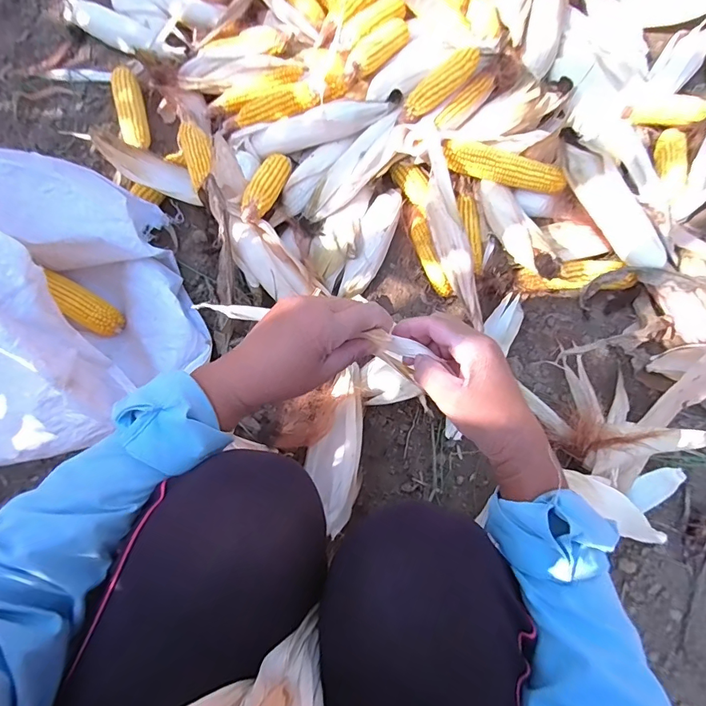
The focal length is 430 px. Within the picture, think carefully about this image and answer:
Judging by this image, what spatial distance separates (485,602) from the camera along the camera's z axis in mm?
257

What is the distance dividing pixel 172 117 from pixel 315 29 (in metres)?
0.30

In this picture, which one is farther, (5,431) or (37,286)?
(5,431)

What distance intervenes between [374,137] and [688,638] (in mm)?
870

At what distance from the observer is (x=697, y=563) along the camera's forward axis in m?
0.62

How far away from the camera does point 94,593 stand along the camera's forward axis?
27.8cm

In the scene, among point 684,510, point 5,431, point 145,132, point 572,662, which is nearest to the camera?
point 572,662

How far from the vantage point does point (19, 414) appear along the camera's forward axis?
524 mm

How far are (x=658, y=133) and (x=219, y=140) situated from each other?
78.1 cm

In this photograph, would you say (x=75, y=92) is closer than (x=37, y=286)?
No

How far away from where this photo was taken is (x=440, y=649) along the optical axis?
0.24 meters

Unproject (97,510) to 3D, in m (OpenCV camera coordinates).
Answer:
(-0.164, 0.101, 0.274)

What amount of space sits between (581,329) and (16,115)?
1.08 metres

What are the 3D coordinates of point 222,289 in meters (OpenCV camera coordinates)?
(-0.197, -0.095, 0.642)

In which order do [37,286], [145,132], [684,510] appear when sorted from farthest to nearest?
[145,132], [684,510], [37,286]

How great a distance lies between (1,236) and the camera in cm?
43.4

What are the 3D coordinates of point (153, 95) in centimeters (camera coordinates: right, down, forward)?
(-36.1, -46.7, 77.3)

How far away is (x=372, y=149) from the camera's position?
671 millimetres

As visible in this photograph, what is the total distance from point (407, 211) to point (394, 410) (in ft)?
1.14

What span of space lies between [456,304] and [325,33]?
524 millimetres

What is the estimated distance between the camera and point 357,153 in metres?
0.68

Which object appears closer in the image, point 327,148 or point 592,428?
point 592,428

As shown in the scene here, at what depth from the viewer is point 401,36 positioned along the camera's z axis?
726 mm
